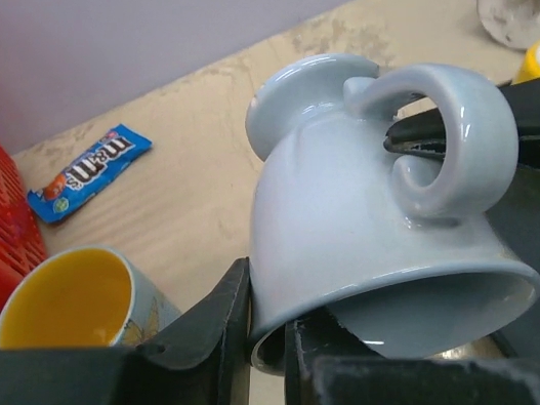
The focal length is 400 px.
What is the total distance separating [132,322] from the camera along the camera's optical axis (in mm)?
226

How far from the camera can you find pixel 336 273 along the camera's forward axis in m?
0.092

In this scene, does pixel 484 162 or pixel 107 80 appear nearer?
pixel 484 162

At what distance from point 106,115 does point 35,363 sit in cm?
55.0

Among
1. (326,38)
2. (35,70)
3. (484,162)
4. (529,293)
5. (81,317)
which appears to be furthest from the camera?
(326,38)

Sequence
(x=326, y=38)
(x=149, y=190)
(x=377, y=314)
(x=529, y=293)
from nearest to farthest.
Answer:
(x=529, y=293) < (x=377, y=314) < (x=149, y=190) < (x=326, y=38)

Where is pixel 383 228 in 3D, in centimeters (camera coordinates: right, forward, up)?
(2.7, 9.4, -0.6)

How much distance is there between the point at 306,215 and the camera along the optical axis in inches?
4.23

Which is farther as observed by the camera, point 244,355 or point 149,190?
point 149,190

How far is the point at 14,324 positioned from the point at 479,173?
267mm

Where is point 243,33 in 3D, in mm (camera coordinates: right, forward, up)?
(-36, 548, 231)

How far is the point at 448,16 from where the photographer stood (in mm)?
517

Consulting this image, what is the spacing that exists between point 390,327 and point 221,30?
48.6 centimetres

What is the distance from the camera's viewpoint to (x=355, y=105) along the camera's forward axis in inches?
4.90

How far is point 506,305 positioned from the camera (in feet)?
0.384

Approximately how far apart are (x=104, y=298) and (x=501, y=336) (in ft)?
0.936

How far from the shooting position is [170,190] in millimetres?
431

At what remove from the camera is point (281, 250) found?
0.109 meters

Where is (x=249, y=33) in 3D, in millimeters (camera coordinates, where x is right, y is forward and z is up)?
(-28, 552, 232)

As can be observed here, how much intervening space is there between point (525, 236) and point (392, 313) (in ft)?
0.783

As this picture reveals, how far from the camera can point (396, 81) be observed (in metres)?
0.101

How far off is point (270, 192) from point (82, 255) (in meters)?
0.185

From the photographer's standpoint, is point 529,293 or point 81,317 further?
point 81,317
